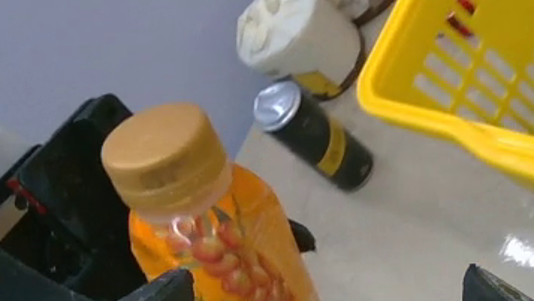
The distance of the dark can @ [319, 135] from the bottle @ [241, 276] is about 0.381 m.
The span of the dark can from edge to edge is 0.051 m.
Between the dark can and the bottle, the object deeper in the scene is the dark can.
